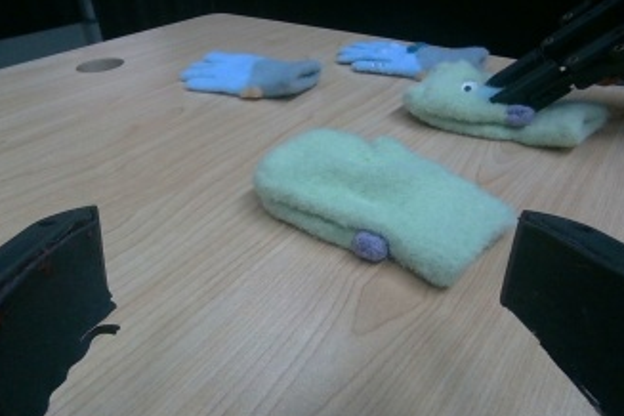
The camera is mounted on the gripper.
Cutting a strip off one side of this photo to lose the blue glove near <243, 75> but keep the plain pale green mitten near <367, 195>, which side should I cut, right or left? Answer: left
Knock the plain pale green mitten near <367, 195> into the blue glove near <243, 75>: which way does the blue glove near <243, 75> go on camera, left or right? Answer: left
